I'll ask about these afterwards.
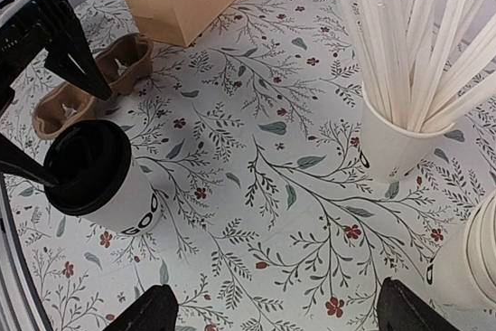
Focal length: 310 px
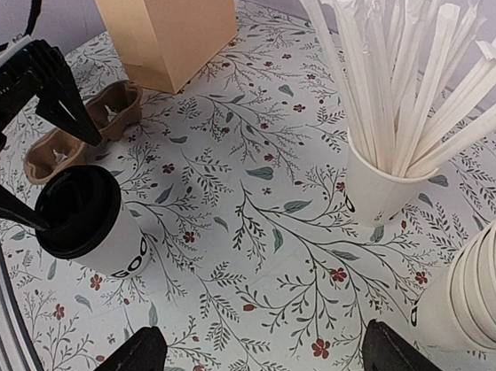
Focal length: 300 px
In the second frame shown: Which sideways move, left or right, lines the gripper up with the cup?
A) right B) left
A
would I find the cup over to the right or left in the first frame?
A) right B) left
A
